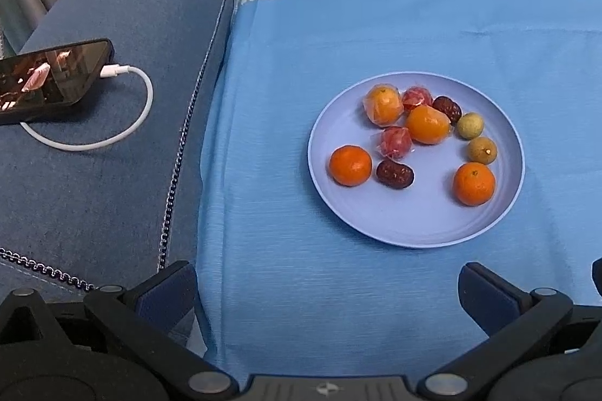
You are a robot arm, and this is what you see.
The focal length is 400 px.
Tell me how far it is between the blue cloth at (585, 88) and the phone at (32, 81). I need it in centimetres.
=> My estimate is 56.7 centimetres.
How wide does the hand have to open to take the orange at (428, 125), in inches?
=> Best guess: 1.7 inches.
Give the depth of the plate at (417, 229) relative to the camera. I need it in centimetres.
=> 33.5 centimetres, roughly.
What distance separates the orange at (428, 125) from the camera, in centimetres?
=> Around 36.7 centimetres.
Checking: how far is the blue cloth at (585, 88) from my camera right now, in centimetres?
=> Maybe 40.9 centimetres.
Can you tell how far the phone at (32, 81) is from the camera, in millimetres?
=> I'd estimate 249 millimetres.
